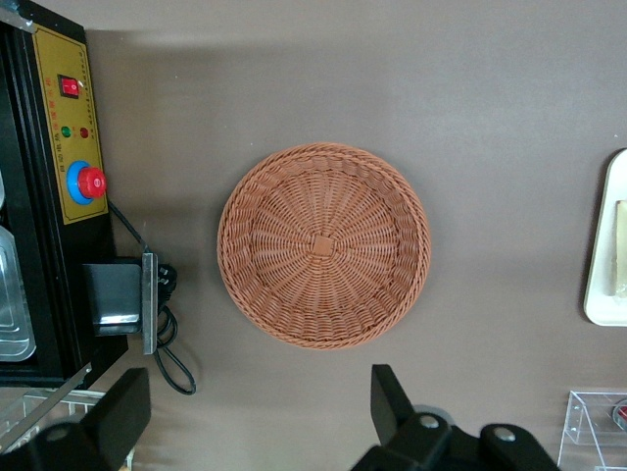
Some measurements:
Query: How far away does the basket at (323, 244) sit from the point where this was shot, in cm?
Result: 56.1
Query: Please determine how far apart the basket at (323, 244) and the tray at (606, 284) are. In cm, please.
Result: 43.0
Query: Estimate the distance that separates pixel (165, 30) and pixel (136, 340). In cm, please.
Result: 48.1
